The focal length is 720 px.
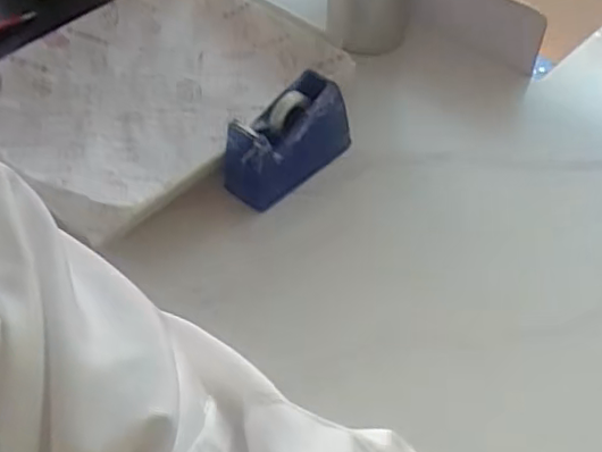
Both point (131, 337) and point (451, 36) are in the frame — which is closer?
point (131, 337)

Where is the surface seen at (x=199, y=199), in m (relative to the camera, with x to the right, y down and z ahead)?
(-0.101, -0.027, 0.719)

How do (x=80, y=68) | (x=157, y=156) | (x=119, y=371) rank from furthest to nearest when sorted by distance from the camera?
(x=80, y=68) → (x=157, y=156) → (x=119, y=371)

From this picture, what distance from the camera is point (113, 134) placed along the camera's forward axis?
739mm

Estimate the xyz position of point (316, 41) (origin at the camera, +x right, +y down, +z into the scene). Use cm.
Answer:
(1.7, -20.6, 80.2)

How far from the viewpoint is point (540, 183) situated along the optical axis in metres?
0.761

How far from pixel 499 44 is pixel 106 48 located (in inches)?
17.51

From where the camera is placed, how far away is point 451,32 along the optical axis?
0.805 m

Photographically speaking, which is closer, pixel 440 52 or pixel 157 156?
pixel 157 156

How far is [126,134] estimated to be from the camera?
0.738 meters

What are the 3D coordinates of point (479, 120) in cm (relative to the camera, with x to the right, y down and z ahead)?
(21.9, -12.9, 87.8)

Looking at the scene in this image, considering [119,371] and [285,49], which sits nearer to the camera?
[119,371]

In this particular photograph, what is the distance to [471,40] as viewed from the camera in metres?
0.809

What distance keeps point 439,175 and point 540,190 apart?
0.355 ft

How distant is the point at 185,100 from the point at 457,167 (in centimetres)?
30.1

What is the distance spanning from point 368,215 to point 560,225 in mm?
204

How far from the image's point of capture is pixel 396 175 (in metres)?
0.751

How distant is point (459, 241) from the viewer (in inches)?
30.91

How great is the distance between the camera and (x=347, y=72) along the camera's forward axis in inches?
31.59

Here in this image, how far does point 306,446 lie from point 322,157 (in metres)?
0.526

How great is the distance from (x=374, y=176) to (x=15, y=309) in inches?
23.53

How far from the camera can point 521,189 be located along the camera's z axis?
0.765 meters

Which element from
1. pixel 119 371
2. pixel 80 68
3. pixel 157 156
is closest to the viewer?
pixel 119 371
